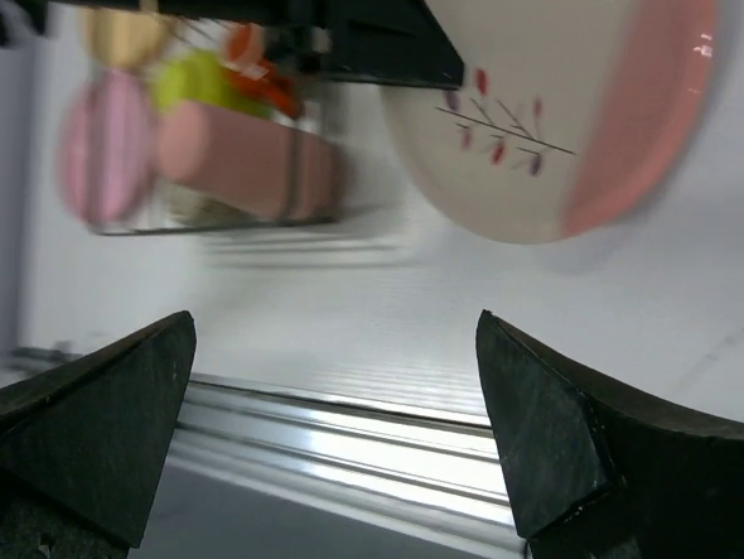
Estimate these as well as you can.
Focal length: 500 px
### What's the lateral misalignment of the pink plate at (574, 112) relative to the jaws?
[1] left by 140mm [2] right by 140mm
[2] right by 140mm

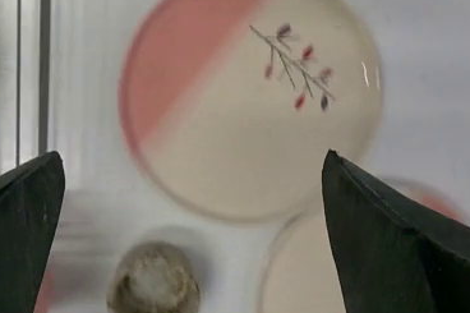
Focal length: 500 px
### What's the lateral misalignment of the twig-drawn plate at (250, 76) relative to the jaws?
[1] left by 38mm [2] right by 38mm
[2] right by 38mm

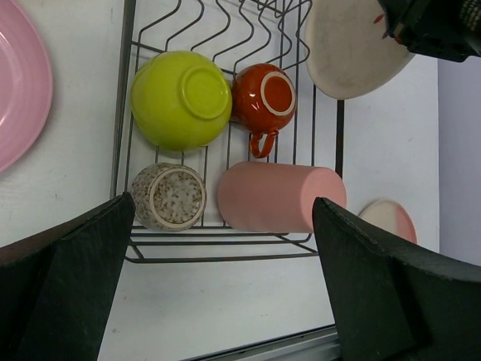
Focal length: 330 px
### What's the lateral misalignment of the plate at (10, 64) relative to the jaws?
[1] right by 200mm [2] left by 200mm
[2] left by 200mm

